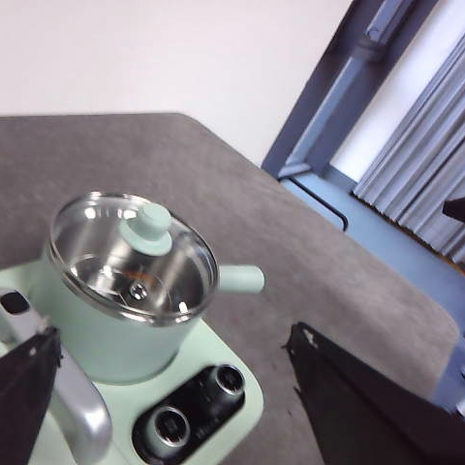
width of the lid at (122, 251) in scene ... 10.1 cm
distance the lid at (122, 251) to the knob at (167, 430) ... 14.9 cm
